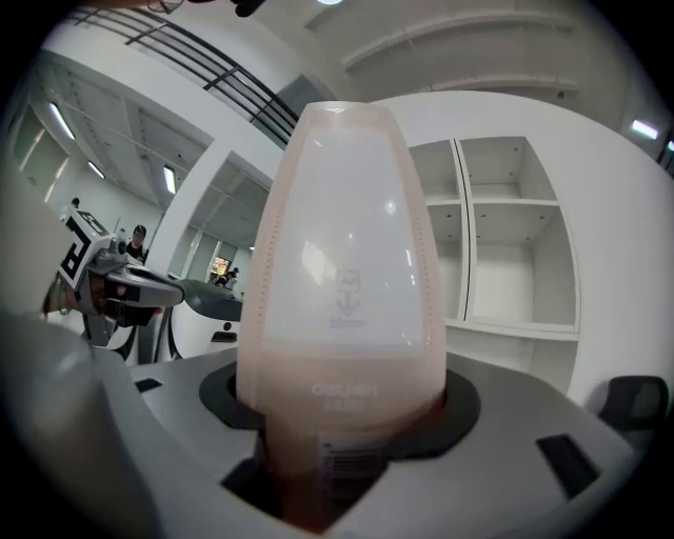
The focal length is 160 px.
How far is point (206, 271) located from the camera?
4.195 metres

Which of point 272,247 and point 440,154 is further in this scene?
point 440,154

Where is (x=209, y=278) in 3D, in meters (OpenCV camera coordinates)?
(-4.121, 0.357, 4.242)

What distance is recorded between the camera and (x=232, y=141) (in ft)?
3.624

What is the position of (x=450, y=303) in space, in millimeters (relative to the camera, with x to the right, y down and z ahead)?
(385, 126, 478)

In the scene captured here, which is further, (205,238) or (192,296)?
(205,238)

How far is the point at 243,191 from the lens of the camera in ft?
6.142

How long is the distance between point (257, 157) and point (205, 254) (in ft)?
14.358

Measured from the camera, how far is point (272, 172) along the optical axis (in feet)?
4.985

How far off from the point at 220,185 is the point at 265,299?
2663 mm

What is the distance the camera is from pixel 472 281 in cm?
28.0

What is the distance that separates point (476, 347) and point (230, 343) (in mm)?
1162

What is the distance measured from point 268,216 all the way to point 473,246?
407 millimetres

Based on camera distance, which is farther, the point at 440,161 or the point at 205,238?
the point at 205,238

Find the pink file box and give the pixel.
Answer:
(343, 306)

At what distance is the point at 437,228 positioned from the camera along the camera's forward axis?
0.477 m

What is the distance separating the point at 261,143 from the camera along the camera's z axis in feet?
4.418

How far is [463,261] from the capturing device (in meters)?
0.302
